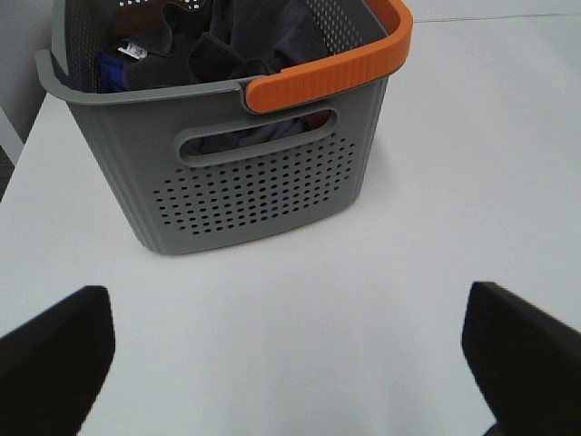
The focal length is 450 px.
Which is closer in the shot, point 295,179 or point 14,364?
point 14,364

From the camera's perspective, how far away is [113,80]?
0.48 meters

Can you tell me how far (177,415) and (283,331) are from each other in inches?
3.98

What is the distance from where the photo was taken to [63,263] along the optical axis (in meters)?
0.42

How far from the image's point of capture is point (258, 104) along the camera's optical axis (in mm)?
289

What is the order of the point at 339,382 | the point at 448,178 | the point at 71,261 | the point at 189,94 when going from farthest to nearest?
1. the point at 448,178
2. the point at 71,261
3. the point at 339,382
4. the point at 189,94

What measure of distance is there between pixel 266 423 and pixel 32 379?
0.28m

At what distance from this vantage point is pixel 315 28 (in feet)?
1.62

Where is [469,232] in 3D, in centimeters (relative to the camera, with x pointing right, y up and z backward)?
(17.7, -3.4, -44.1)

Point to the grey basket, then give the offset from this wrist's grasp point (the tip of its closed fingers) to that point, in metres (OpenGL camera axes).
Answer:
(264, 191), offset (-0.020, 0.038, -0.255)

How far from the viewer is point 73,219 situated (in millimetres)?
454

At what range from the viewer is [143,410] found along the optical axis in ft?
1.10

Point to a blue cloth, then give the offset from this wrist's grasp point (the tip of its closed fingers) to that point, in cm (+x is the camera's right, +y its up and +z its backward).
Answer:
(112, 74), offset (-19.1, 16.6, -36.6)

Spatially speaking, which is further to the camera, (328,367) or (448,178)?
(448,178)

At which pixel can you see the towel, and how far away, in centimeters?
[246, 46], 53.0 centimeters

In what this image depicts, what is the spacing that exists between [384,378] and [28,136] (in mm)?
476

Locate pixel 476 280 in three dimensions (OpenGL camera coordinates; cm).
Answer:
(16.9, -7.4, -40.7)

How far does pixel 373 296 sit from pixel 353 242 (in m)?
0.06

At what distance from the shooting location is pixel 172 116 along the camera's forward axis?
11.38 inches

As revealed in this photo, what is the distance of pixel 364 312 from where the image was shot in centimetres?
38.6
